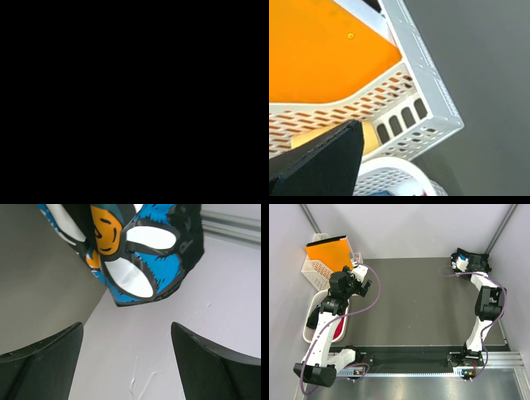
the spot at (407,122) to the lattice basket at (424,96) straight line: 4.3 inches
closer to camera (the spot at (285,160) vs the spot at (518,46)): The spot at (285,160)
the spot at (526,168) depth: 15.9 inches
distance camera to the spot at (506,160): 16.5 inches
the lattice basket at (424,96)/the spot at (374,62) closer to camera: The lattice basket at (424,96)
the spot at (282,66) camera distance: 17.3 inches
